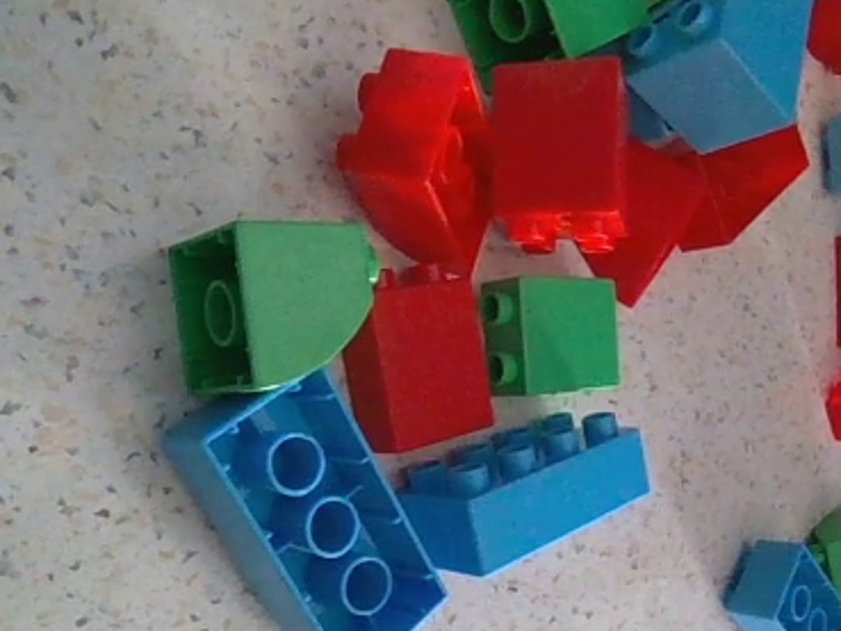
Input: If the long blue brick located at (782, 600) were dragged vertically to the bottom of the photo, would the bottom-right quarter contain it?
Output: yes
Input: The gripper is over the green lego located at (272, 297) and must go to the long blue brick located at (782, 600). Which way across the image should it move, left or right?
Output: right
Input: If you set aside whichever of the long blue brick located at (782, 600) and the green lego located at (272, 297) is farther from the camera, is the long blue brick located at (782, 600) what remains?
Output: no
Input: Which is nearer to bumping into the bottom border of the picture: the blue lego located at (276, 463) or the long blue brick located at (782, 600)?
Output: the long blue brick
Input: To slide the green lego located at (272, 297) toward the centre of the photo, which side of it should I push, right or left?
Output: left
Input: Going from the top of the image toward the bottom, which do you get to later: the green lego located at (272, 297) or the long blue brick located at (782, 600)?
Output: the long blue brick
